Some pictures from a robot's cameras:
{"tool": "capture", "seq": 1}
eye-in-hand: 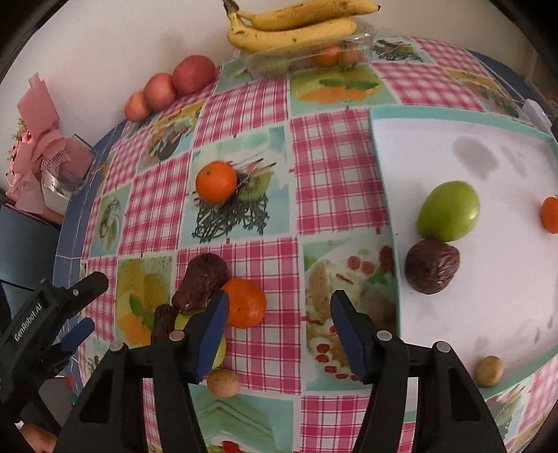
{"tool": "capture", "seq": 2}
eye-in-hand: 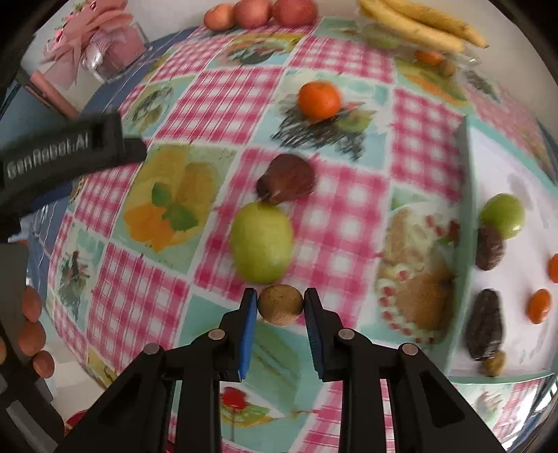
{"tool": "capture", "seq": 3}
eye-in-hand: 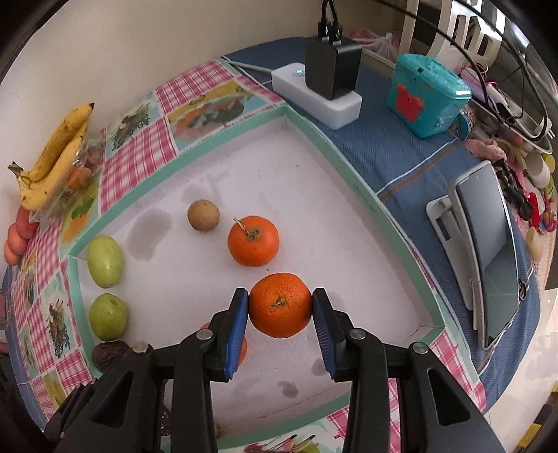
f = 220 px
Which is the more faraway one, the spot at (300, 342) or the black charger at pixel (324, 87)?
The black charger at pixel (324, 87)

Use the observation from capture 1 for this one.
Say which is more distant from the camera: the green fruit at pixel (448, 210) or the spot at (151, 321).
The spot at (151, 321)

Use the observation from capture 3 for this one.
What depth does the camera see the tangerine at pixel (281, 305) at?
109 mm

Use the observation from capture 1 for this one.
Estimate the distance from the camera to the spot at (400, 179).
145 mm

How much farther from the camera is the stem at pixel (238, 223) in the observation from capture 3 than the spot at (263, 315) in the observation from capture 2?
22 mm

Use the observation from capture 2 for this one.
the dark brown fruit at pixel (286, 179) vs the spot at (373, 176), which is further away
The spot at (373, 176)

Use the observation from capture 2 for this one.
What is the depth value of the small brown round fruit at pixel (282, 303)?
111 mm

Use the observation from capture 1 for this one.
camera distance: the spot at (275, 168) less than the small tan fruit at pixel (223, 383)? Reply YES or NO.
NO

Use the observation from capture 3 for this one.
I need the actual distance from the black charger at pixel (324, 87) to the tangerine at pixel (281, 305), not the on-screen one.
199 mm

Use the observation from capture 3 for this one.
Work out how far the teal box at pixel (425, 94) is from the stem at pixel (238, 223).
223 mm

